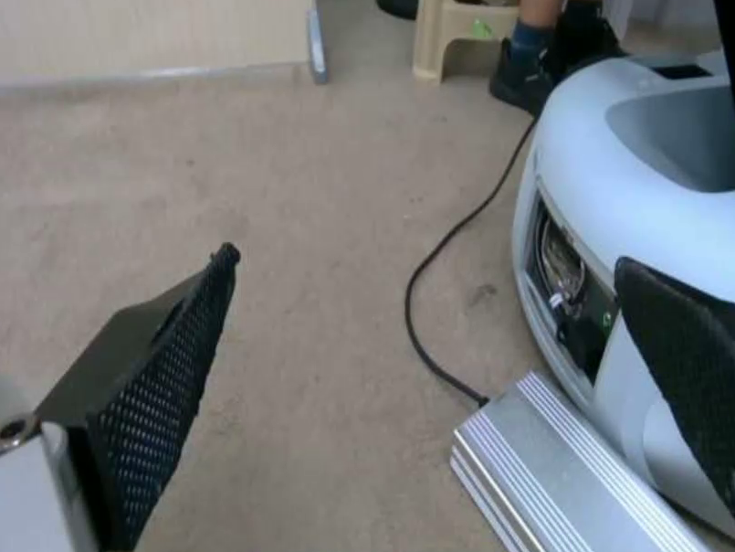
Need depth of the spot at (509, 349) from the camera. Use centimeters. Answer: 59 cm
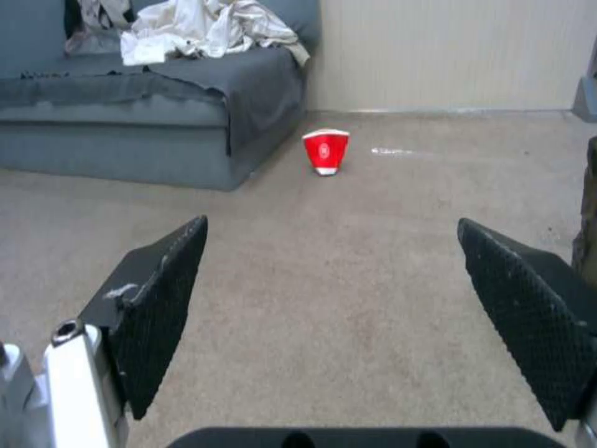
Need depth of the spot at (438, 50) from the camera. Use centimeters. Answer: 134 cm
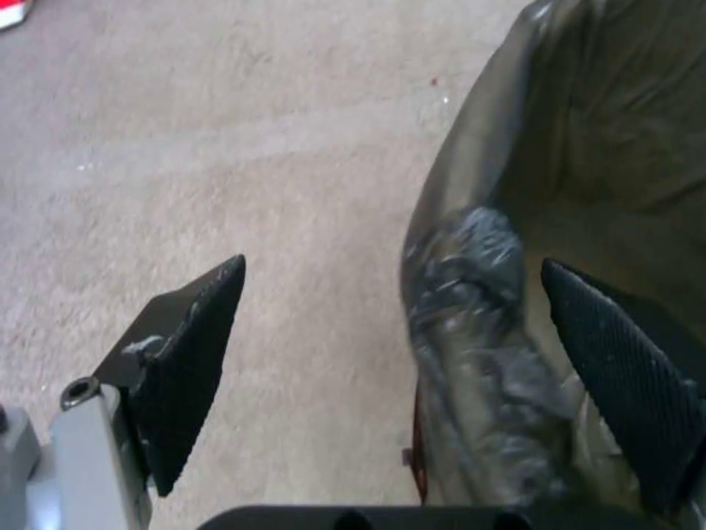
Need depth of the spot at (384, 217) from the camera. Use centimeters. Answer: 40 cm
